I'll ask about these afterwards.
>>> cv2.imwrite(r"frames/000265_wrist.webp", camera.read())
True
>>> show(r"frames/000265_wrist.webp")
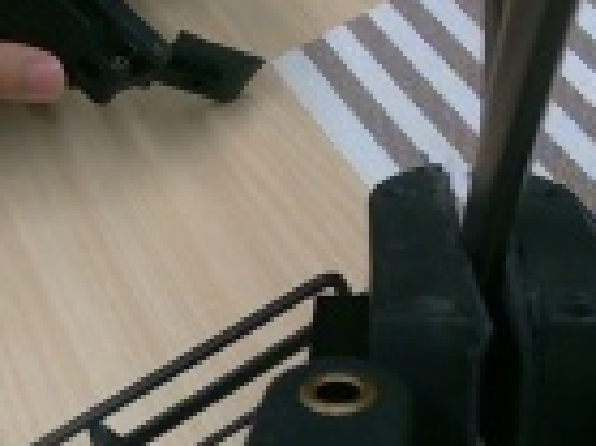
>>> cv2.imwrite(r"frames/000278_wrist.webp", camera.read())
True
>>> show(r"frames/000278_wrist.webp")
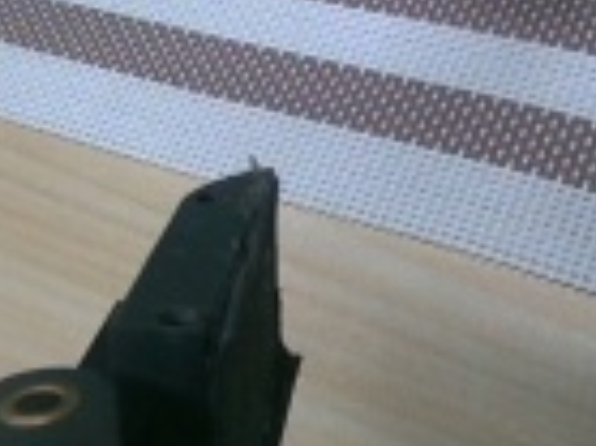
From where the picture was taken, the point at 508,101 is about 14.1 centimetres away.
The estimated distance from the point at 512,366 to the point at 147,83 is 8.0 centimetres.
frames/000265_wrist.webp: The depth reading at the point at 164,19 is 42.9 centimetres.
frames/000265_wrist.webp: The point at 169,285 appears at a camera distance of 35.4 centimetres.
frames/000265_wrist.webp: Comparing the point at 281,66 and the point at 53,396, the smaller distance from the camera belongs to the point at 53,396.
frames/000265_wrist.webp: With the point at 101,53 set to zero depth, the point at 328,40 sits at 6.5 centimetres.
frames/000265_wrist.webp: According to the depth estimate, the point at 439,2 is 40.4 centimetres from the camera.
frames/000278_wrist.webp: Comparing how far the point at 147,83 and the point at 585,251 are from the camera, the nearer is the point at 585,251.
